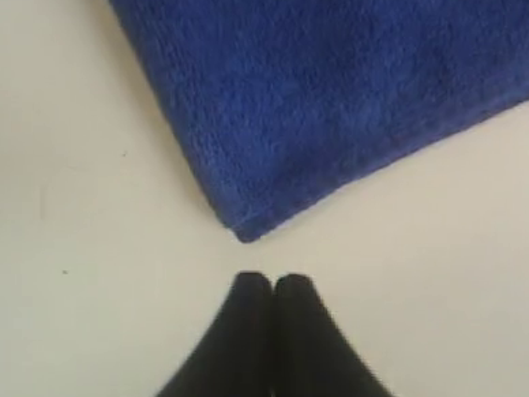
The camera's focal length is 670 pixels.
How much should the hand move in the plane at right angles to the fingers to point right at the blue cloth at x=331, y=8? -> Right 0.6 in; up 1.8 in
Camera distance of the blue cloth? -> 6.3 in
